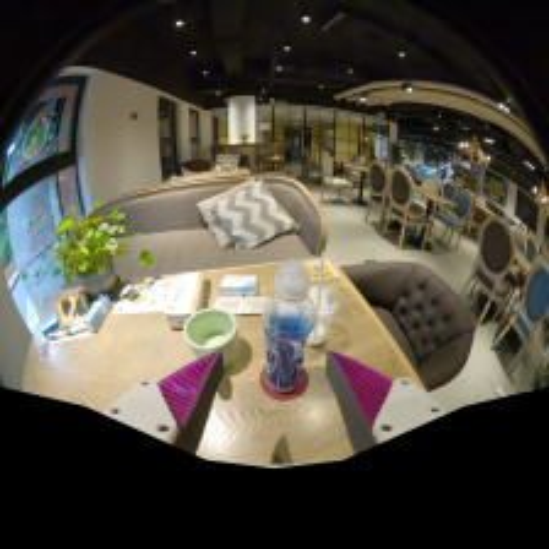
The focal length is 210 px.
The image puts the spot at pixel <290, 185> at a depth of 1.4 meters.
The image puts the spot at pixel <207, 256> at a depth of 1.2 meters.
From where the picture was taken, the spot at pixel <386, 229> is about 2.7 meters away.
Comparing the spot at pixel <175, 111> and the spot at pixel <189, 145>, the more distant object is the spot at pixel <189, 145>.
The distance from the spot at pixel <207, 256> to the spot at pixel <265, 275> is 0.6 meters.
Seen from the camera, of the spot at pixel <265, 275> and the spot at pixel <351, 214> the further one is the spot at pixel <351, 214>.
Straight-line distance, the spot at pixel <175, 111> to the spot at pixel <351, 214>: 4.1 meters.
